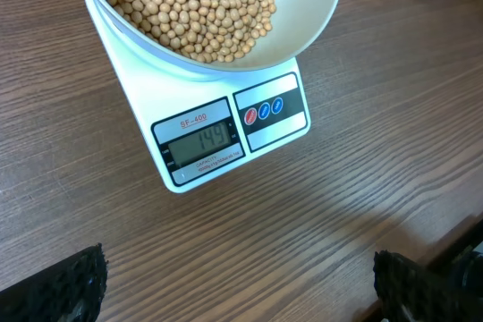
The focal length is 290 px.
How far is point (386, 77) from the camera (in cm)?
34.8
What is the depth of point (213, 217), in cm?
26.9
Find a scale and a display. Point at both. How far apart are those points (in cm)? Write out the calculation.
Scale: at (217, 116), depth ≈ 24.3 cm
Display: at (194, 147), depth ≈ 23.9 cm
Offset in the image plane ≈ 3.2 cm
Depth offset = 24.3 − 23.9 = 0.4 cm
Distance = √(offset in the image plane² + depth offset²) = √(3.2² + 0.4²) = 3.2 cm
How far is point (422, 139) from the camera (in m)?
0.38
